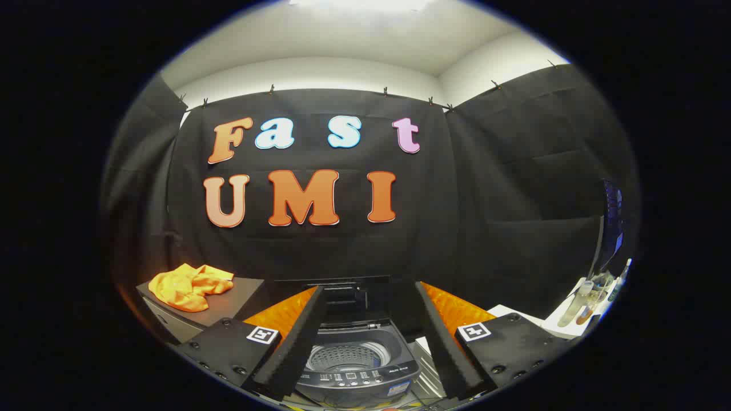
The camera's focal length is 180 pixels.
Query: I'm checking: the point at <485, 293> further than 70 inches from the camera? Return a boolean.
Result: False
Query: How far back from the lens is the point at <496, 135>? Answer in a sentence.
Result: The distance between the lens and the point at <496, 135> is 34.2 inches.
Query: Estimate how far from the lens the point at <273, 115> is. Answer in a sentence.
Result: The point at <273, 115> lies at roughly 34.8 inches from the camera.
